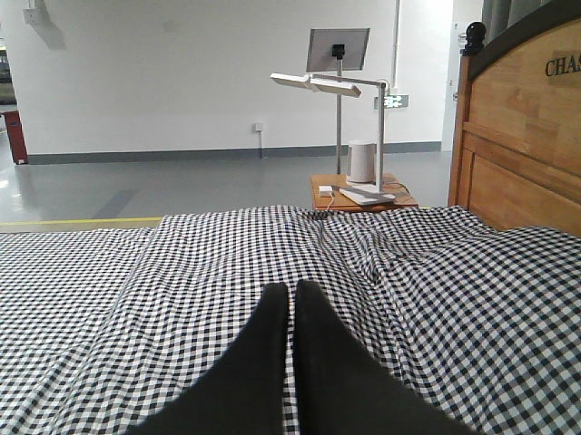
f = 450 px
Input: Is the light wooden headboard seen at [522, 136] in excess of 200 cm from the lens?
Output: No
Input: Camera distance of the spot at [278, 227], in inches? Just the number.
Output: 49.8
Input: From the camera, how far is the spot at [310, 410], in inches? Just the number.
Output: 3.1
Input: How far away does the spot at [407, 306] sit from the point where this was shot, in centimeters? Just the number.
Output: 88.8
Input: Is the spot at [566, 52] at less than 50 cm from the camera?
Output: No
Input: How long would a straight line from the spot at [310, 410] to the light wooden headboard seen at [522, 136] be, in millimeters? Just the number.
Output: 1191
